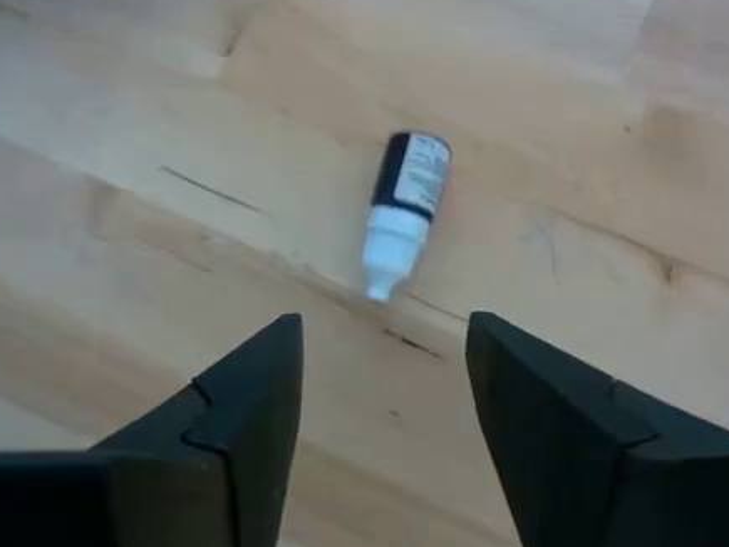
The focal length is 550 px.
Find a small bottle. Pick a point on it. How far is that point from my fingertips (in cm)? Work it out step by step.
Where the fingertips would meet: pixel (399, 341), depth ~ 10.9 cm
Small bottle: pixel (409, 185), depth ~ 15.3 cm
Forward = object depth - fingertip depth = 15.3 - 10.9 = 4.4 cm
Right of the fingertips ~ 0.7 cm
Down from the fingertips ~ -3.6 cm
Total distance = sqrt(forward**2 + right**2 + down**2) = sqrt(4.4**2 + 0.7**2 + (-3.6)**2) = 5.7 cm
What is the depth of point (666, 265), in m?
0.16
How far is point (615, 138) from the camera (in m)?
0.17
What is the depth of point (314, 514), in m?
0.15
